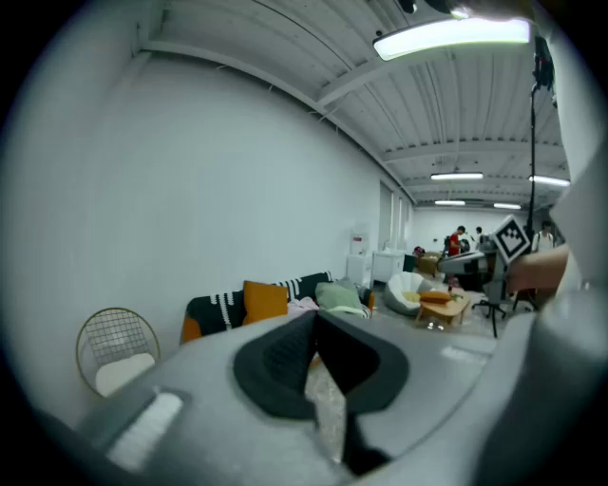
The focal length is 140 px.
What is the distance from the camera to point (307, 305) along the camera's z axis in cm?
134.8

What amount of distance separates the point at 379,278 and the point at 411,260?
4.473 feet

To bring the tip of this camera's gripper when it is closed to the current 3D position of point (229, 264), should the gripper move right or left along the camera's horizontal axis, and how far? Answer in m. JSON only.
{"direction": "left", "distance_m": 0.633}

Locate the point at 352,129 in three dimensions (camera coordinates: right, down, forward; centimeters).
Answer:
(65.0, -159.8, 167.4)

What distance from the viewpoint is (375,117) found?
4.864 ft

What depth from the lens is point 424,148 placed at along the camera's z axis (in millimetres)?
1796

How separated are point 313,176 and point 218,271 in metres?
1.362

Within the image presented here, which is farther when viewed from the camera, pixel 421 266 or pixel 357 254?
pixel 421 266

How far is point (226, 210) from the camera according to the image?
1013 millimetres

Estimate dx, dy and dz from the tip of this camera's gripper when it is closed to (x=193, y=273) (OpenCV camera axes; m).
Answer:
(-0.848, 0.183, 0.776)

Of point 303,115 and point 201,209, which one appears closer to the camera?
point 201,209

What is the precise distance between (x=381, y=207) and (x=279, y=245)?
9.312 feet

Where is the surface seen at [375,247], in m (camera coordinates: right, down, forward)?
(1.401, 0.108, 2.758)

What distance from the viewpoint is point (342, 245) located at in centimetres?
201.4

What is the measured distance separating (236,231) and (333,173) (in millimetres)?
1404

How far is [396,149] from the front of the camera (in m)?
2.148

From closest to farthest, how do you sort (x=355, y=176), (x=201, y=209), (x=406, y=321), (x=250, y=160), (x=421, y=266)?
(x=201, y=209), (x=250, y=160), (x=406, y=321), (x=355, y=176), (x=421, y=266)

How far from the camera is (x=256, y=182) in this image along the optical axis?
3.746ft

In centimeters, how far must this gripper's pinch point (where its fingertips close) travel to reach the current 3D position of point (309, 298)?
148.4

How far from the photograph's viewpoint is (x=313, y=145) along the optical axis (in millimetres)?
1490

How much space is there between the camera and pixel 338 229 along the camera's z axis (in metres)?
1.914

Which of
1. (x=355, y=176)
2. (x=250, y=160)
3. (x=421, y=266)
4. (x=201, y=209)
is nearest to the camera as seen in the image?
(x=201, y=209)

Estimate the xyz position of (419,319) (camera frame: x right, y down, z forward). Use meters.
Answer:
(1.293, 0.894, 1.280)

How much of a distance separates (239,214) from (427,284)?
2871mm

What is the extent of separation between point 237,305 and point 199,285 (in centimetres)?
34.5

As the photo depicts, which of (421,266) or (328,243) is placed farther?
(421,266)

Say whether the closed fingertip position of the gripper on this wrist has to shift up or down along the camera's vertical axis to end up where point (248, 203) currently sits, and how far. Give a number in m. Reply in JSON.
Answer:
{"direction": "up", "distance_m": 0.374}
